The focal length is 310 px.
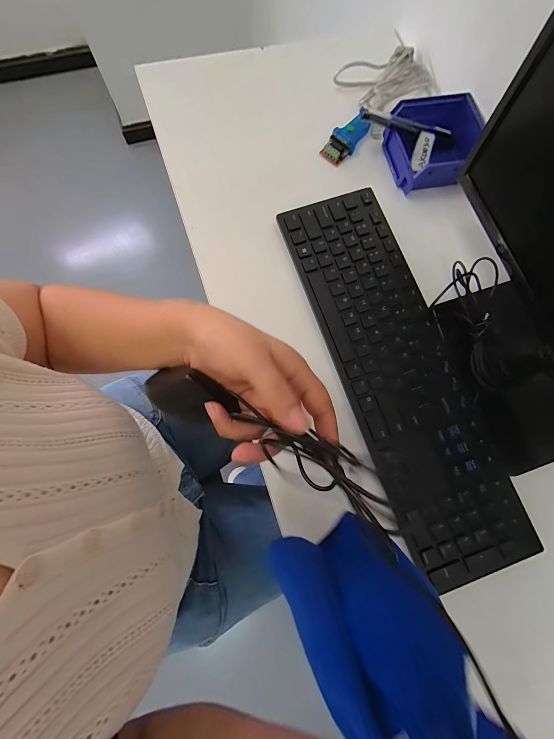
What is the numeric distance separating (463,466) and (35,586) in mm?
356

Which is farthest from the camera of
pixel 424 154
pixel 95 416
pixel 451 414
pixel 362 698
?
pixel 424 154

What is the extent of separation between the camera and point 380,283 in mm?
357

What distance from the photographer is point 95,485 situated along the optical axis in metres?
0.22

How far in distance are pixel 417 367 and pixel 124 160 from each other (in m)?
1.57

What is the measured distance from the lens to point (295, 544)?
24.5 centimetres

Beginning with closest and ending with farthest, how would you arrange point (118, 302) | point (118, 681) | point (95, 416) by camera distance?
point (118, 681) → point (95, 416) → point (118, 302)

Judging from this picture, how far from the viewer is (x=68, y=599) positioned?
0.17 metres

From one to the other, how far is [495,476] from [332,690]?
0.25 metres

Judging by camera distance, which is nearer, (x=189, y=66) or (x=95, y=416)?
(x=95, y=416)

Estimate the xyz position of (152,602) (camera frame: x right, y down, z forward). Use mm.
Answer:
(-89, 167, 220)

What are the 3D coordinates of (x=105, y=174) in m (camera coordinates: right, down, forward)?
(-0.774, -0.876, 1.382)

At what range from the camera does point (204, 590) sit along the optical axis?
17.06 inches

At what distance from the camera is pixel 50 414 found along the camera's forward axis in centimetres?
22.0

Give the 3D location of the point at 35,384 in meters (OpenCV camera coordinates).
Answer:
(-0.180, 0.011, 0.230)

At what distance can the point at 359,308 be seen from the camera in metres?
0.35

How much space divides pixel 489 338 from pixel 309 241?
0.760ft

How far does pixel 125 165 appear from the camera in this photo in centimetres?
135.0

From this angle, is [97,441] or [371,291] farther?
[371,291]

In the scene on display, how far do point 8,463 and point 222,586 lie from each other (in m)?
0.38

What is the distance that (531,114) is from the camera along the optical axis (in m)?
0.35

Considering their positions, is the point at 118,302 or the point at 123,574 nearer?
the point at 123,574

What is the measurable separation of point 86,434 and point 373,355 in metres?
0.28
